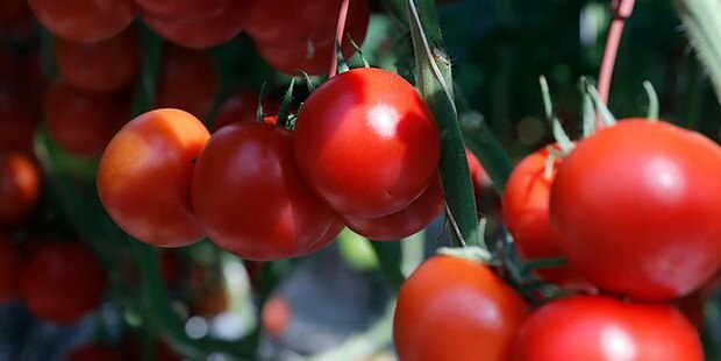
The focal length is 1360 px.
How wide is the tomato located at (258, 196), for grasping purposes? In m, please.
0.066 m.
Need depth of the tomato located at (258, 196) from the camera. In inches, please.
23.8 in.
